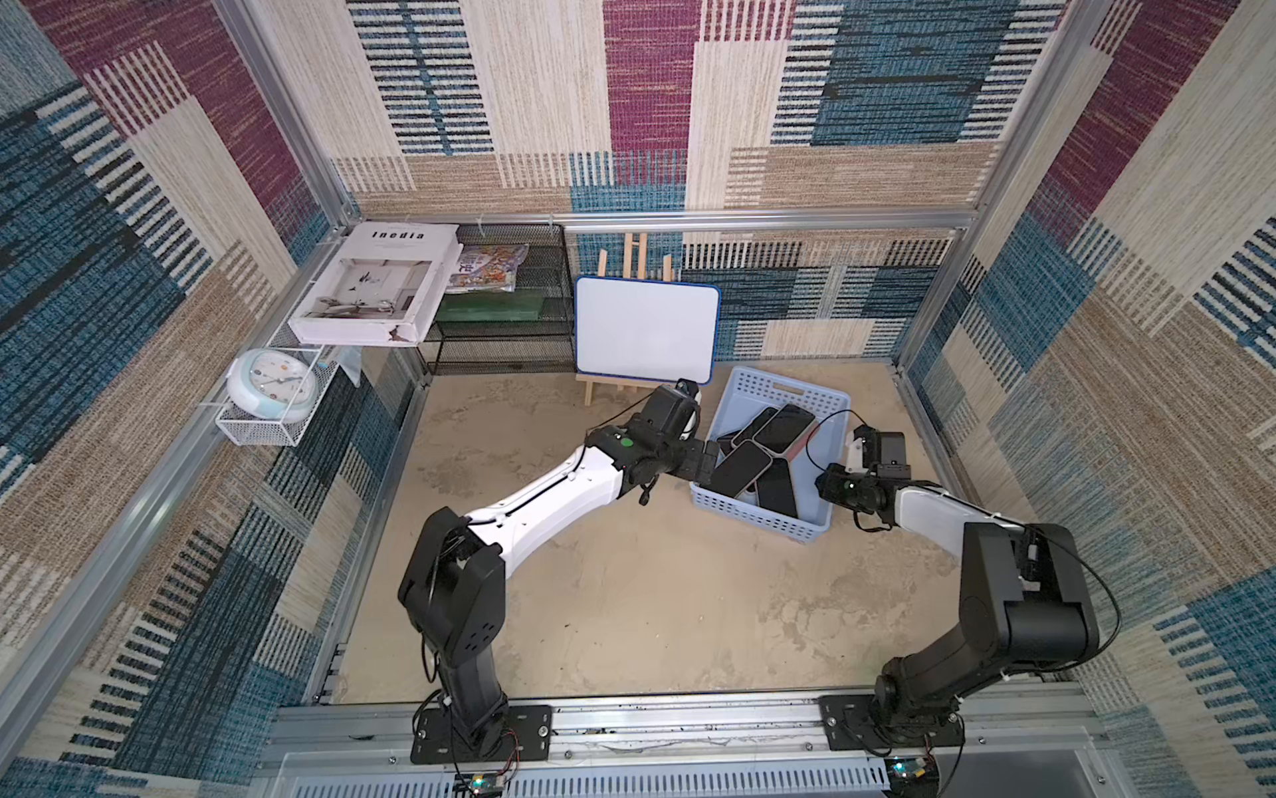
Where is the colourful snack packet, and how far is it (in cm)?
(492, 268), 85.8 cm
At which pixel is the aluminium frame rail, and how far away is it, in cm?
(746, 747), 73.8 cm
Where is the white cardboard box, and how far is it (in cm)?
(385, 282), 76.6 cm
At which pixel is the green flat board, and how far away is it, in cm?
(528, 305), 102.9 cm
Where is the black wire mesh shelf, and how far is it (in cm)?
(528, 330), 117.0 cm
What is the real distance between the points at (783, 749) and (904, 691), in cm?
21.1
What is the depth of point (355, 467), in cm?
98.9
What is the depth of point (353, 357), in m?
0.797
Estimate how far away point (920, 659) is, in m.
0.627
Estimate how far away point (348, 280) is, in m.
0.769
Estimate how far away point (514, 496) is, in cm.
52.4
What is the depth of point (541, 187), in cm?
91.7
